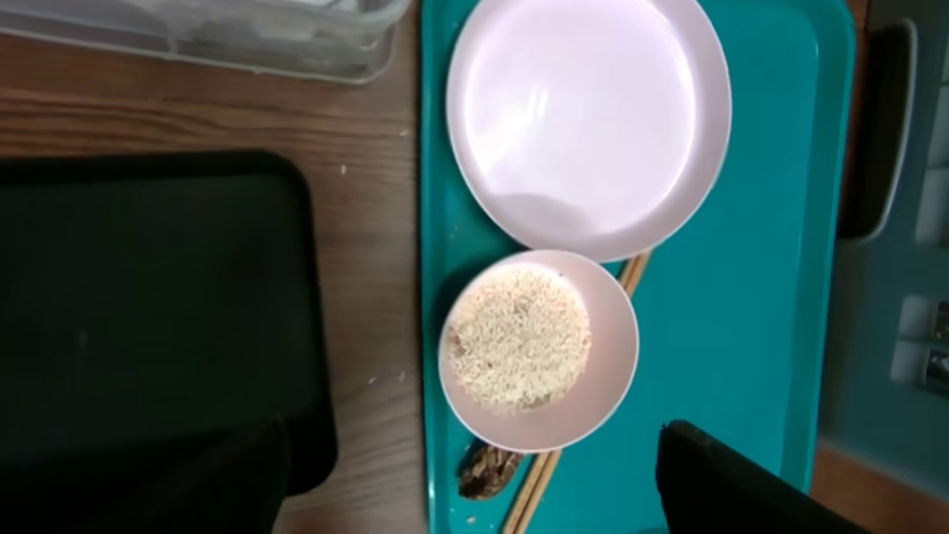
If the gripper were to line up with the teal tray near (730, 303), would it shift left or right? right
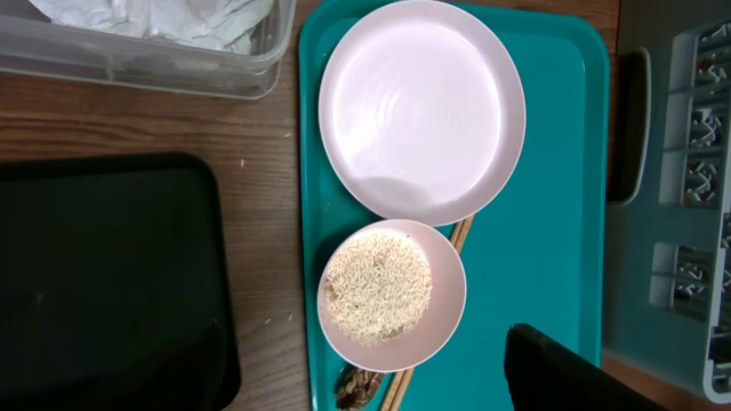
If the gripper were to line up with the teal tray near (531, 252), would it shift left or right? right
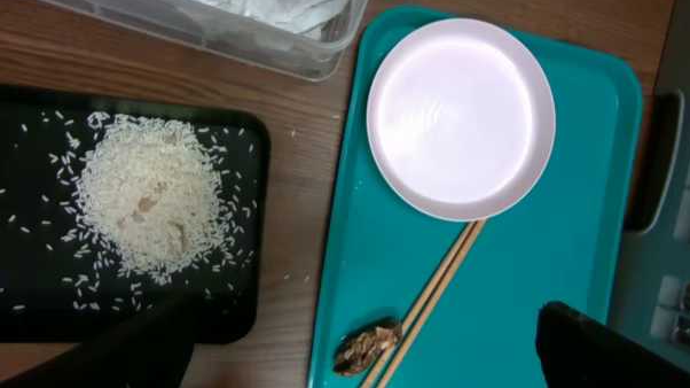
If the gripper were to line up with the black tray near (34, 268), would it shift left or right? left
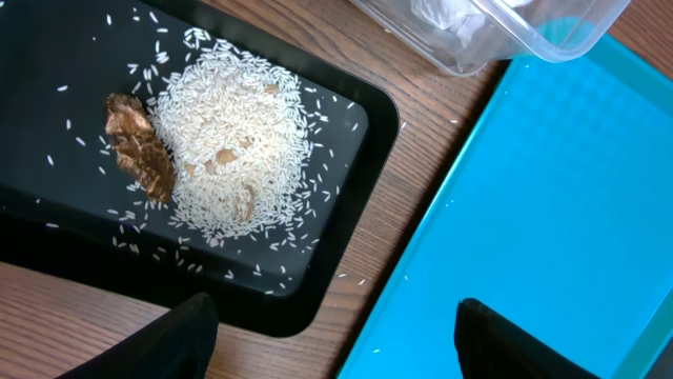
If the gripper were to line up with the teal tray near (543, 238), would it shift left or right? right
